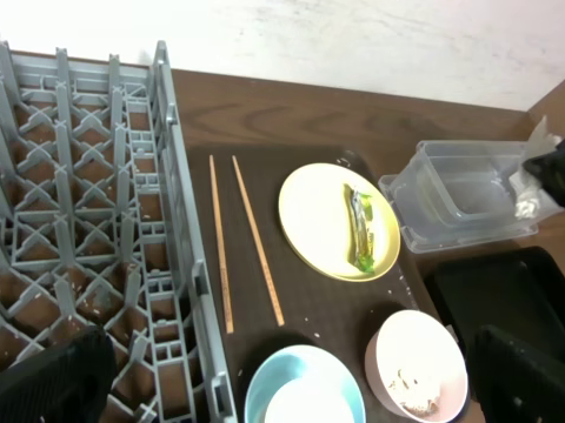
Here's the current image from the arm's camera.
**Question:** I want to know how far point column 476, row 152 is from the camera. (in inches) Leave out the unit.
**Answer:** 24.4

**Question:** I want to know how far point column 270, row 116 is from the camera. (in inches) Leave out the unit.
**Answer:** 24.1

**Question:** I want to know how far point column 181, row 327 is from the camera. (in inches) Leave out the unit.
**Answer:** 14.9

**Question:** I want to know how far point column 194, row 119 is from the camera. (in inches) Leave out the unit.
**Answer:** 21.8

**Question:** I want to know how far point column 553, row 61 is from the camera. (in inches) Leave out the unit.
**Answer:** 32.6

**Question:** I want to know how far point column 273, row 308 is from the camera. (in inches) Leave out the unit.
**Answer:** 17.2

